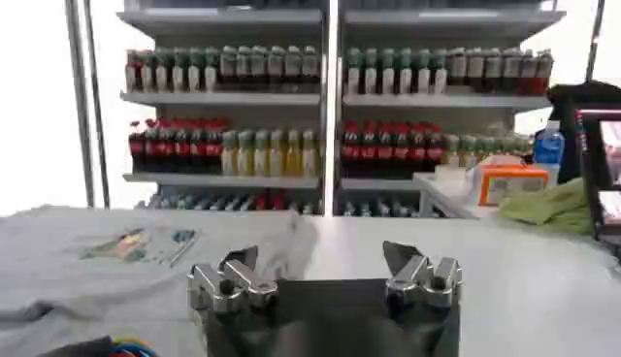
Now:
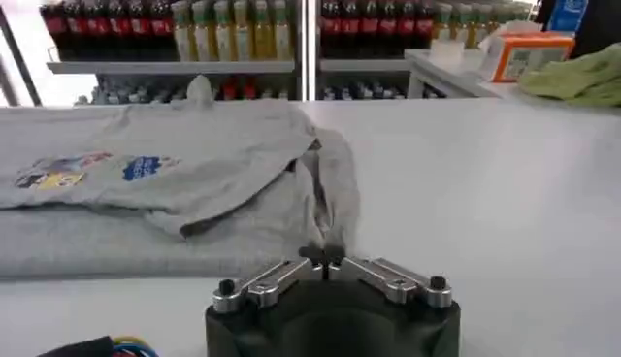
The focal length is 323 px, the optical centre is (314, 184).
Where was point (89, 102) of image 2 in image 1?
[146, 205]
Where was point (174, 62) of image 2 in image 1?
[217, 177]
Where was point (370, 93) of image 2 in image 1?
[386, 209]
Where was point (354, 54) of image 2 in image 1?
[371, 175]
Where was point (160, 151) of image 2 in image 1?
[172, 248]
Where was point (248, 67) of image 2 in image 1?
[278, 183]
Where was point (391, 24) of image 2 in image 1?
[404, 152]
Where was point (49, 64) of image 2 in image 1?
[124, 175]
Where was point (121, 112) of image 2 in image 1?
[156, 216]
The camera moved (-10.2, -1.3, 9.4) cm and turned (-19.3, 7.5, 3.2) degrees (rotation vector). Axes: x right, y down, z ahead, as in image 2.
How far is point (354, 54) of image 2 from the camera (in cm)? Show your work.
Match in image 1: (371, 175)
Lens distortion: small
Corrected for the turn = (371, 175) rotated by (19.3, -7.5, -3.2) degrees = (326, 59)
Disparity in x = 326 − 354 = -28 px
Pixels from centre = 326 − 314 = 12 px
Depth = (focal length × move right − pixels from centre × move ahead) ÷ disparity = (323 × (-10.2) − 12 × 9.4) ÷ (-28) = (-3294.6 − 112.8) ÷ (-28) = -3407.4 ÷ (-28) = 121.7 cm
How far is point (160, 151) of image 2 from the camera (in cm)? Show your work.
Match in image 1: (172, 248)
Lens distortion: small
Corrected for the turn = (172, 248) rotated by (19.3, -7.5, -3.2) degrees = (121, 148)
Disparity in x = 121 − 160 = -39 px
Pixels from centre = 121 − 314 = -193 px
Depth = (focal length × move right − pixels from centre × move ahead) ÷ disparity = (323 × (-10.2) − (-193) × 9.4) ÷ (-39) = (-3294.6 − (-1814.2)) ÷ (-39) = -1480.4 ÷ (-39) = 38.0 cm
